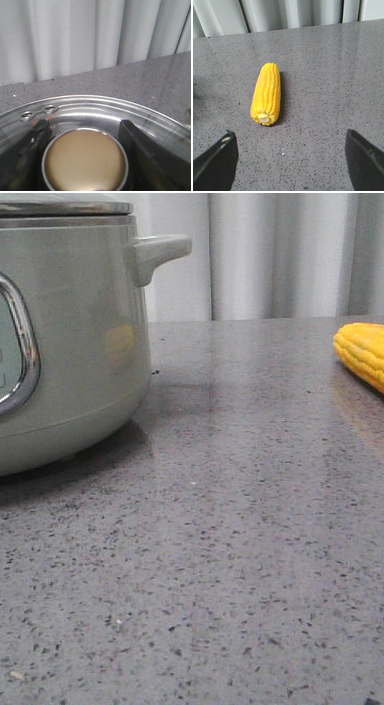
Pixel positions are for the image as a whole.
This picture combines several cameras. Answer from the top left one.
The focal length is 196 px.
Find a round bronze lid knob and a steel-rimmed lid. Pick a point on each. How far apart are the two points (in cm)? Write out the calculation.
Round bronze lid knob: pixel (85, 160), depth ≈ 8.5 cm
Steel-rimmed lid: pixel (87, 109), depth ≈ 21.8 cm
Gap in the image plane ≈ 0.8 cm
Depth gap = 21.8 − 8.5 = 13.3 cm
Total distance = √(gap in the image plane² + depth gap²) = √(0.8² + 13.3²) = 13.3 cm
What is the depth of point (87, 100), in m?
0.22
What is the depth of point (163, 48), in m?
0.66
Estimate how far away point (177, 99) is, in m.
0.47
